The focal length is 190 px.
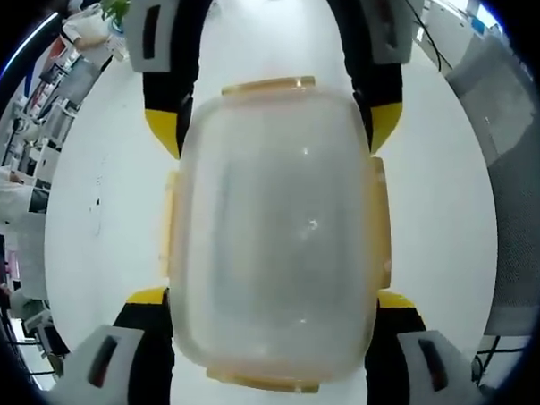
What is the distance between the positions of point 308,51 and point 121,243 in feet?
1.232

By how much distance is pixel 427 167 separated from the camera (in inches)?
5.54

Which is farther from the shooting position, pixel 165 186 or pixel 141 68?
pixel 165 186

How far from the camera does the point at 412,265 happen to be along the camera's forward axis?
0.414ft

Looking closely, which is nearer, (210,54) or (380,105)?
(380,105)

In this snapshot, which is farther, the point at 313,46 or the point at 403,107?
the point at 313,46

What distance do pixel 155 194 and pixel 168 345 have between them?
0.181 metres

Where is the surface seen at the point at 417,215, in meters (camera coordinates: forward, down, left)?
(0.135, 0.011, -0.135)

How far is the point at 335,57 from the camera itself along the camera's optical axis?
194 millimetres

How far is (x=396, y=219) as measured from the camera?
0.139 meters

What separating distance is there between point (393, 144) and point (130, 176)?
0.330 metres

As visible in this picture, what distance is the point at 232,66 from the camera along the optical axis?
22.4cm

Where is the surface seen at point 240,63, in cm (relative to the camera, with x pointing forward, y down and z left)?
(22.2, -20.4, 4.5)

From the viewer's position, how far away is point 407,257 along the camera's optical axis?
0.129 metres

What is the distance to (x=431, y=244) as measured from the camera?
12.5cm

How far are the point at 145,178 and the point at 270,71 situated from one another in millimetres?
214

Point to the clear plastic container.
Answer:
(274,233)

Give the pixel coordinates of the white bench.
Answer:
(98, 207)

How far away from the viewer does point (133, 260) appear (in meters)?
0.184
